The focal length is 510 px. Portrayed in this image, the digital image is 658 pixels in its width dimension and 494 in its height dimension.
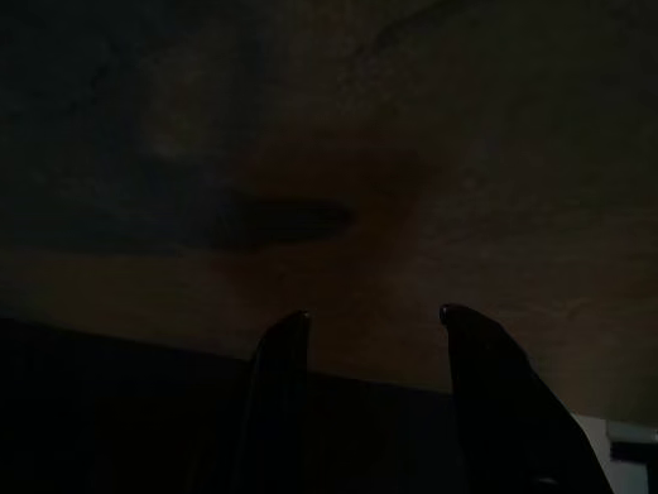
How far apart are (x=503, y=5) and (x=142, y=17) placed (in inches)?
1.92

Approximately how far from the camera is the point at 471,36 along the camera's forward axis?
7.0 cm

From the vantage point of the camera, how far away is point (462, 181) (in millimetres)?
107

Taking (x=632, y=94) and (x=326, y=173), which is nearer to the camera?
(x=632, y=94)

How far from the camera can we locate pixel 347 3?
66mm

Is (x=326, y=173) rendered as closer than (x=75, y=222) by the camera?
Yes

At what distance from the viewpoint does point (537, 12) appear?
6.5 cm

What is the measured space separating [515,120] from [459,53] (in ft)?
0.062

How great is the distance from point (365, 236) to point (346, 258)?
19 millimetres

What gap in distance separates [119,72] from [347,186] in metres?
0.052

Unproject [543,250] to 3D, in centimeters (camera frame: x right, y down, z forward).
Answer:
(5.8, 0.1, 13.7)

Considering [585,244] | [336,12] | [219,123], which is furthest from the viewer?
[585,244]

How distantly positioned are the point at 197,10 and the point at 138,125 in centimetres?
3.4

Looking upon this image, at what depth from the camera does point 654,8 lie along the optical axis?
63 mm

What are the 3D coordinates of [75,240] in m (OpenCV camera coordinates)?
(-0.084, -0.002, 0.171)

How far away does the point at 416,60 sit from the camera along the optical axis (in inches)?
2.95

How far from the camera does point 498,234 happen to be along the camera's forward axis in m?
0.131

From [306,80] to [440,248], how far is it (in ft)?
0.251

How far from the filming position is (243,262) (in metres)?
0.176

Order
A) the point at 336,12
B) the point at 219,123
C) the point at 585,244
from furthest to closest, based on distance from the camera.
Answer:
the point at 585,244 → the point at 219,123 → the point at 336,12

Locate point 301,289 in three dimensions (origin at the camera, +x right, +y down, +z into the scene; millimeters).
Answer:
(-11, 17, 201)

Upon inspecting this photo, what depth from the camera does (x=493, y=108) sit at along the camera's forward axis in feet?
0.273

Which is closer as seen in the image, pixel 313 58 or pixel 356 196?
pixel 313 58
